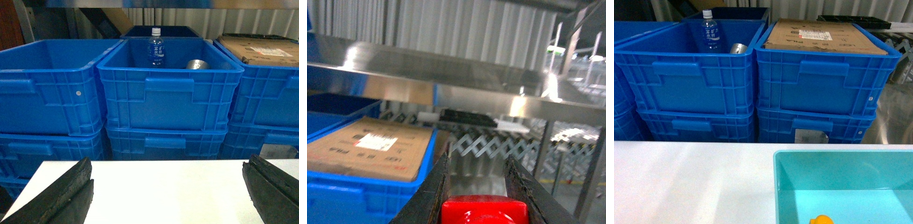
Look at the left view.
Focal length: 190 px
**Question:** Please give distance of the spot at pixel column 287, row 42 from the white table at column 168, row 187. In cm, please. Return JSON.
**Answer:** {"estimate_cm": 72.7}

**Question:** the spot at pixel column 44, row 195 or the spot at pixel column 129, row 178 nearer to camera
Return JSON.
**Answer:** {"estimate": "spot at pixel column 44, row 195"}

**Question:** Less than 60 centimetres from the camera: is that where the white table at column 168, row 187 is? Return JSON.
**Answer:** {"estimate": true}

**Question:** How far is the spot at pixel column 167, row 173 from me, looking through this camera? In cm, please. Return JSON.
**Answer:** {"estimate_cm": 41.6}

**Question:** Please report the distance between the lens and the spot at pixel column 127, row 48. In cm, please. Return JSON.
**Answer:** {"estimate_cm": 70.5}

